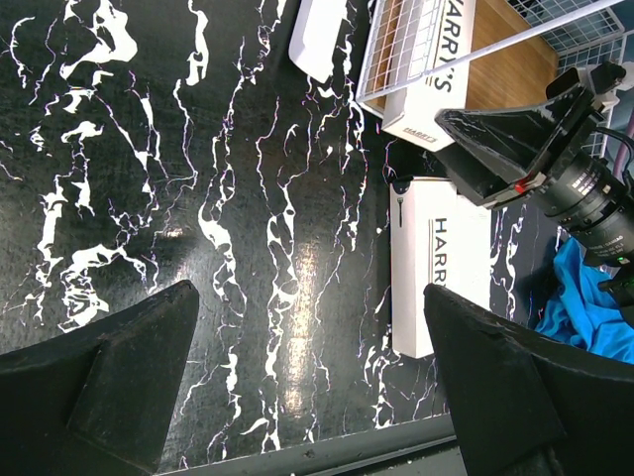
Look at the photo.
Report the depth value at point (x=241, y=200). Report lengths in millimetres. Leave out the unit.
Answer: 291
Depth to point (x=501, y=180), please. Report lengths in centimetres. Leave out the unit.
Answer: 33.3
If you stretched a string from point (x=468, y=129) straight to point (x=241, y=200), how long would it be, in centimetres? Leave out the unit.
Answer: 18.6
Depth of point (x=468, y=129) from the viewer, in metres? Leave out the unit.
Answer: 0.304
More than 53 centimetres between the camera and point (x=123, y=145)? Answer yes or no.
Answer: No
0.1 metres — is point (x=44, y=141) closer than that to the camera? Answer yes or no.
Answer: No
